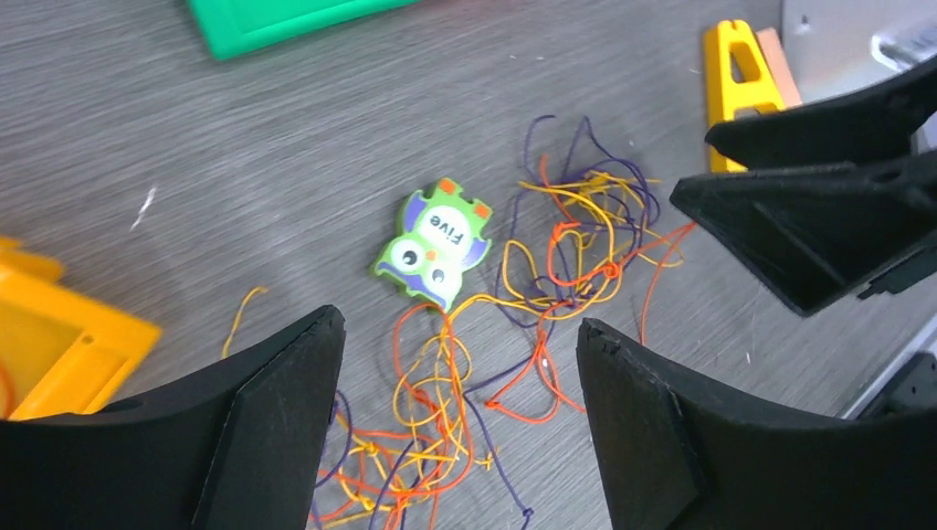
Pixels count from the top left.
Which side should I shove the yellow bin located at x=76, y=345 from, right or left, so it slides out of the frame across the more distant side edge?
left
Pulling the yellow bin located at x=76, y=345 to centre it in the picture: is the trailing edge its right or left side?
left
